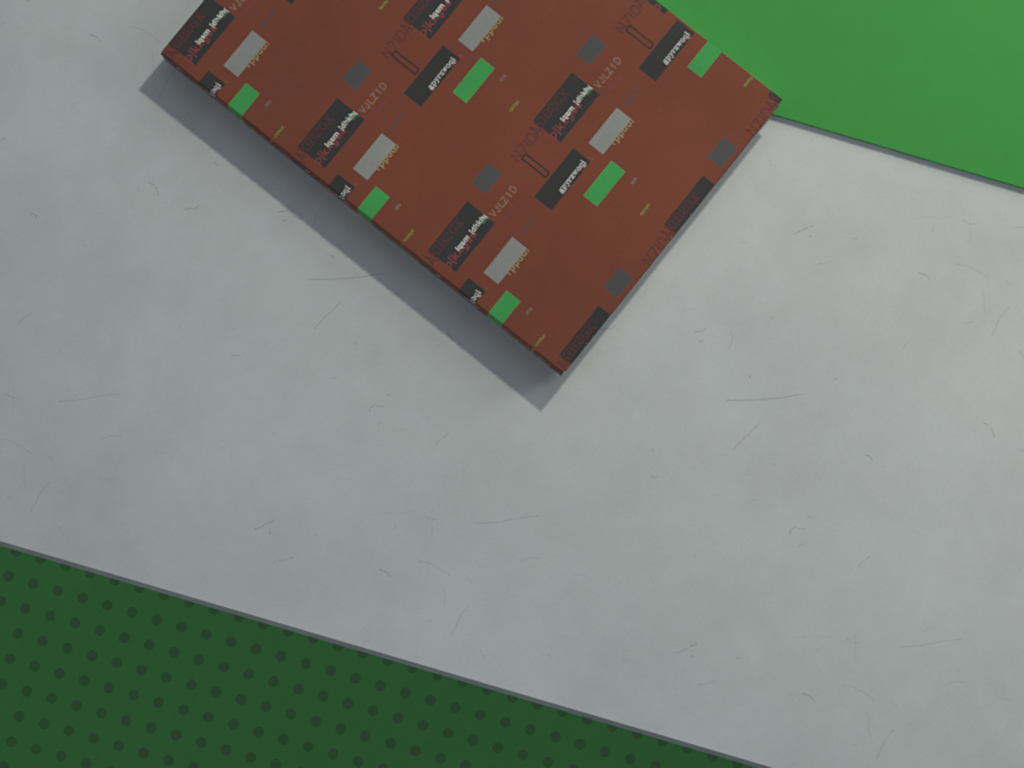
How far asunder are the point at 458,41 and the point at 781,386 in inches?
7.86

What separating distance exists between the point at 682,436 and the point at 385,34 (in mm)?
211

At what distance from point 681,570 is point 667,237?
0.14 metres

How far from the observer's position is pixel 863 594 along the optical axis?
31.08 inches

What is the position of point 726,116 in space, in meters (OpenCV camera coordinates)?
(0.090, -0.112, 0.790)

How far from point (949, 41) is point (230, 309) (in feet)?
1.08

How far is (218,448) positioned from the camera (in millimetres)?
794

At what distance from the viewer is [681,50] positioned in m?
0.79

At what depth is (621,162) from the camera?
2.587 ft

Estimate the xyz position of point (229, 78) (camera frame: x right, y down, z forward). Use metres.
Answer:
(-0.119, -0.129, 0.791)

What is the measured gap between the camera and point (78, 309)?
2.621 ft

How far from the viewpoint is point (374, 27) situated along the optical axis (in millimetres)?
793

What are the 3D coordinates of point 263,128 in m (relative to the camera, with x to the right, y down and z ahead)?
(-0.104, -0.107, 0.790)

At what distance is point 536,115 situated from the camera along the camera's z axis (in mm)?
790

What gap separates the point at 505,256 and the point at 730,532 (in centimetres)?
15.0

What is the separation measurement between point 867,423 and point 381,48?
25.9 centimetres

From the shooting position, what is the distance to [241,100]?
791mm

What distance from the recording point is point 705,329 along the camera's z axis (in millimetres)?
798
